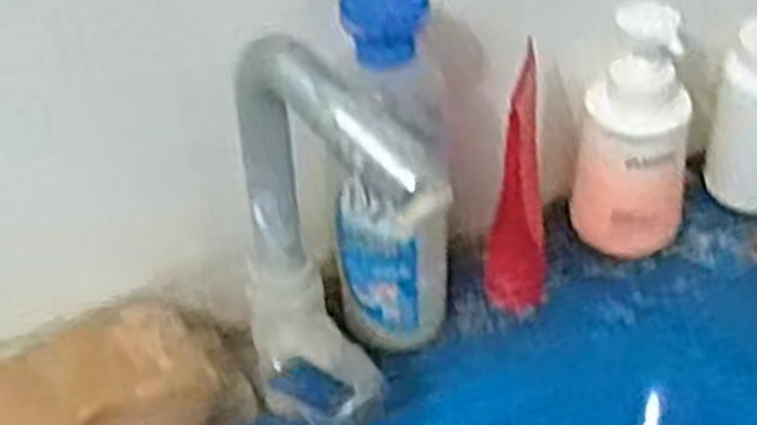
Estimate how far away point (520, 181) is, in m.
0.682
